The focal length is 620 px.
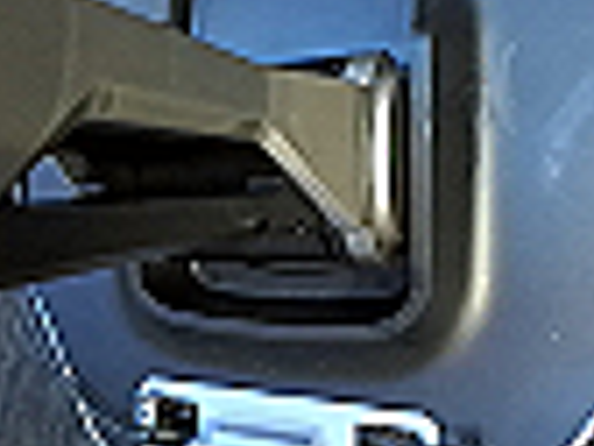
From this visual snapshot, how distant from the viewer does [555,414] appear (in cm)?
38.0

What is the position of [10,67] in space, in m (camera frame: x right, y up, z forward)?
(-0.063, 0.034, 0.129)

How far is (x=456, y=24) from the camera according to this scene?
40.8 centimetres

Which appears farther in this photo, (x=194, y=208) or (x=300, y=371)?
(x=300, y=371)

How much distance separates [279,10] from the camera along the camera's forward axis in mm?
483

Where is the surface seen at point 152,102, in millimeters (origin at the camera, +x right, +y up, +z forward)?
(-44, 37, 186)

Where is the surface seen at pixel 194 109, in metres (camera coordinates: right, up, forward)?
(-0.035, 0.039, 0.210)

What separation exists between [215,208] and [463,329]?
0.716ft

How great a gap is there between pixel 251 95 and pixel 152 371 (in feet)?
0.958

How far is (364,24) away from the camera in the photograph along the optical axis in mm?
461

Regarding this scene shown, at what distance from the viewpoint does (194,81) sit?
0.207 metres

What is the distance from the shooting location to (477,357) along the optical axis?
39.5cm

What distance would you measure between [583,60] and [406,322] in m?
0.184

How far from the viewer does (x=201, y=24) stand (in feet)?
1.659

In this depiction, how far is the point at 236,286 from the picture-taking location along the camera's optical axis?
486 millimetres

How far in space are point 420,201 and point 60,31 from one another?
0.892 ft

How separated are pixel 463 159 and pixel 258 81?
0.190 m

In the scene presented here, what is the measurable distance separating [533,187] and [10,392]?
2.900 ft

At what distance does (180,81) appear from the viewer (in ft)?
0.654

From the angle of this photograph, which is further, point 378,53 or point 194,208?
point 378,53
